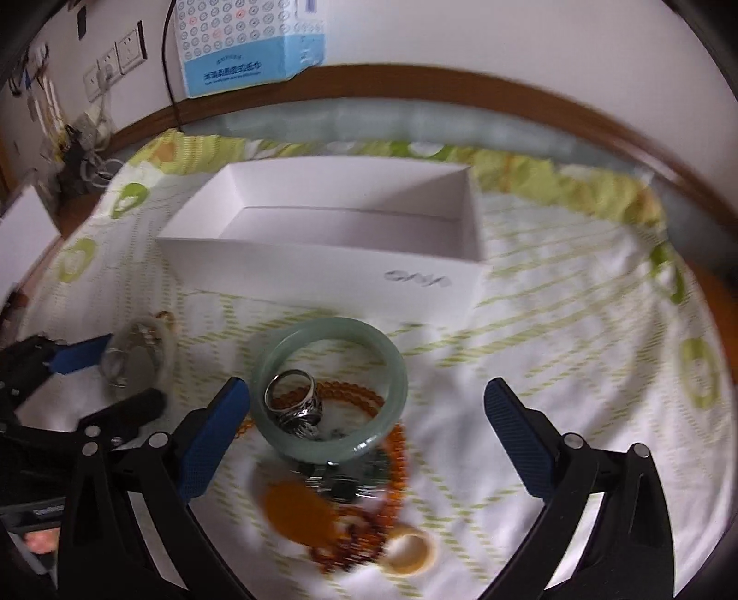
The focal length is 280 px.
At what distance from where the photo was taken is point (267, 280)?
0.141 meters

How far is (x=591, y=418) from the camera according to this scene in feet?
0.337

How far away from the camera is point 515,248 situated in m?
0.181

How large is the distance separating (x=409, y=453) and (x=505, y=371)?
0.203 feet

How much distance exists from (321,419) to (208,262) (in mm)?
103

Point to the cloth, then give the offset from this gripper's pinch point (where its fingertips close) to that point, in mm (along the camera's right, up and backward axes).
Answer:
(577,323), offset (127, 24, -9)

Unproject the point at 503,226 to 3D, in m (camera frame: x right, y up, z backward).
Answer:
(0.105, 0.059, -0.196)

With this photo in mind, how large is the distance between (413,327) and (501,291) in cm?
6.1

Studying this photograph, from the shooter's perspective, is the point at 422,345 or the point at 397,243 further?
the point at 397,243

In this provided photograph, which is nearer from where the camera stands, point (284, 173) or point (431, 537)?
point (431, 537)

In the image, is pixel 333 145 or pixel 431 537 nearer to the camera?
pixel 431 537

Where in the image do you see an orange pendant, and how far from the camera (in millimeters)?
[300, 513], 84 millimeters

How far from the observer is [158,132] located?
301 millimetres

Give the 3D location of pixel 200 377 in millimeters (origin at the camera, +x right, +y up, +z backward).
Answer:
(-89, -40, -129)

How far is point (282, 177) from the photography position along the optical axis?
0.192 meters

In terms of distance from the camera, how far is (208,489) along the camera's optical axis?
9.4 cm

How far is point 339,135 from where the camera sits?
0.307 meters

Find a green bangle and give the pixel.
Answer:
[330, 388]

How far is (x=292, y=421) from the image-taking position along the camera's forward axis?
0.372ft

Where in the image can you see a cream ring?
(411,552)

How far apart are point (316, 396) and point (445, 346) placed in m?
0.067
